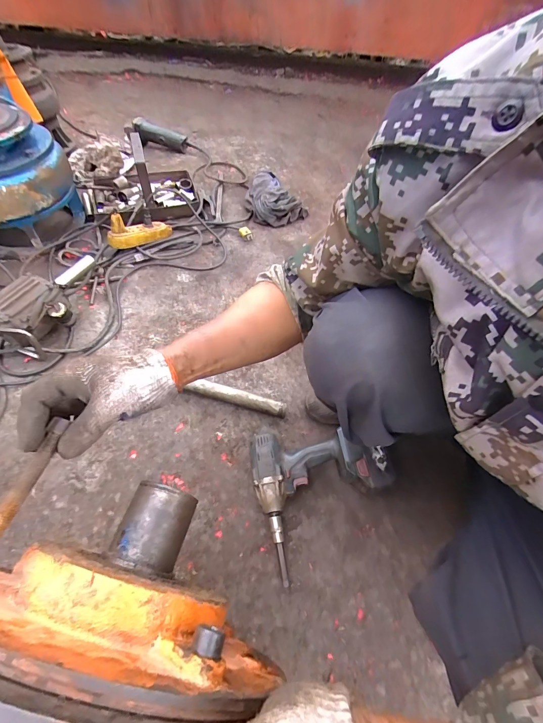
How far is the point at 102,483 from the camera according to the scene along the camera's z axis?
0.599 meters

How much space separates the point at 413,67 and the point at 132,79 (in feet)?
4.014

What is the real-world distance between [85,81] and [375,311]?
6.631 feet

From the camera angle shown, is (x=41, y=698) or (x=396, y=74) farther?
(x=396, y=74)

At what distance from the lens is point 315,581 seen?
53.0cm

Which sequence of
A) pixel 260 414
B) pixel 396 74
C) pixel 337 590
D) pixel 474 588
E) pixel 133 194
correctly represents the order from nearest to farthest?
pixel 474 588 → pixel 337 590 → pixel 260 414 → pixel 133 194 → pixel 396 74

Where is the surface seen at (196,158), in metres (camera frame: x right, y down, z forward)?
(-0.279, -0.757, 1.220)

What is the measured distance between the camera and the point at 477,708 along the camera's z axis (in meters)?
0.208

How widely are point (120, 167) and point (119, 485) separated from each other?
3.592 ft

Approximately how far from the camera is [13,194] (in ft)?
2.548

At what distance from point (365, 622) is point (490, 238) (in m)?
0.574

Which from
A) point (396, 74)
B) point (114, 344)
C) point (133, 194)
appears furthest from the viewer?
point (396, 74)

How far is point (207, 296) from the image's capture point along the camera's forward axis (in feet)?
2.819

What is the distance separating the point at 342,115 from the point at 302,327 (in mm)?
1254

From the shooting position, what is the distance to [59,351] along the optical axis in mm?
722

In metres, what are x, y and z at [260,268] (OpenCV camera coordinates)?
(-0.032, -0.260, 0.919)

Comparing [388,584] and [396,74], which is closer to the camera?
[388,584]

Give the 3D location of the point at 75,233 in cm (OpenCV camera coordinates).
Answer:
(-55.2, -36.2, 92.3)

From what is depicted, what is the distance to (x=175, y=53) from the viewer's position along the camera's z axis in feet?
4.684

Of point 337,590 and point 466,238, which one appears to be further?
point 337,590

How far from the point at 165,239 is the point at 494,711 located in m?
1.054

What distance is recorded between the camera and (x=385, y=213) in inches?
9.69

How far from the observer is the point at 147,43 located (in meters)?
1.470
